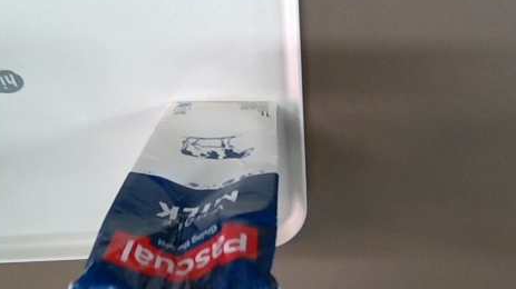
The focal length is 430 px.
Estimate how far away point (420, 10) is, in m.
0.269
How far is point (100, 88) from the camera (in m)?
0.294
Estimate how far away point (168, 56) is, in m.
0.284
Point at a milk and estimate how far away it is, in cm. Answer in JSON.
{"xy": [196, 215], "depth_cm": 15.4}
